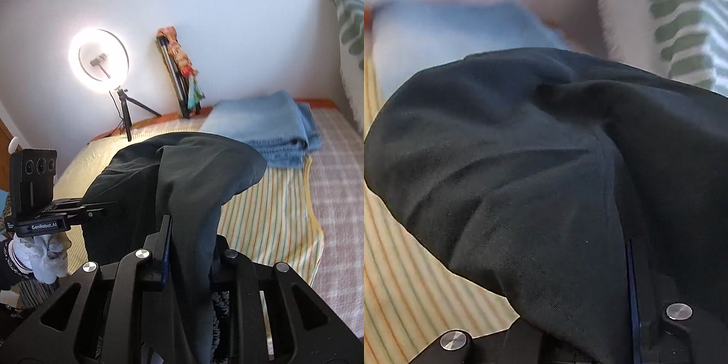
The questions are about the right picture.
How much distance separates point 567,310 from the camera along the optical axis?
8.8cm

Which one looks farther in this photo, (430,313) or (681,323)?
(430,313)

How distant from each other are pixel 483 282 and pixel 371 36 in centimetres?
40.8

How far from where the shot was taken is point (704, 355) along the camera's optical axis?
6.4 centimetres

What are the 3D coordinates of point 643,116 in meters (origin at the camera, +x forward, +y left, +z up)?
(0.163, -0.050, 0.034)

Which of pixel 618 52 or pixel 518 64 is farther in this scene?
pixel 618 52

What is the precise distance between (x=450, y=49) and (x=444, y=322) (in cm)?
29.4

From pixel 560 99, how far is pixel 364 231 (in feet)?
0.59

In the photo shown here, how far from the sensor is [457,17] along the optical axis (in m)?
0.42

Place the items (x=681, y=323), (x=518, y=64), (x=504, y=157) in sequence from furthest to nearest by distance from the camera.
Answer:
1. (x=518, y=64)
2. (x=504, y=157)
3. (x=681, y=323)

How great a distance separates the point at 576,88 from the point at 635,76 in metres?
0.04

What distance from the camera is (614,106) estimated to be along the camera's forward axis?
0.539 feet

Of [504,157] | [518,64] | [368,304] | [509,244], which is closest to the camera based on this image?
[509,244]

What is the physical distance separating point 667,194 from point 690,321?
87 millimetres

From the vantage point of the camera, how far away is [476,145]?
0.12m

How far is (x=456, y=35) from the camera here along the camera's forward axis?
15.18 inches

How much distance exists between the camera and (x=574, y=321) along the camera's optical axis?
0.281 feet

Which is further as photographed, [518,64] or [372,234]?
[372,234]

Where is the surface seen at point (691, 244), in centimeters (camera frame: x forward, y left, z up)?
(15.7, -7.4, -3.3)

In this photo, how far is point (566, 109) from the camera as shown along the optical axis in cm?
16.1

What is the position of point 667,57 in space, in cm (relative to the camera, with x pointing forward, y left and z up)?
(58.6, -23.4, 24.8)

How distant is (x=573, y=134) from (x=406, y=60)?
270 millimetres

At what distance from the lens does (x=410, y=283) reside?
0.710ft
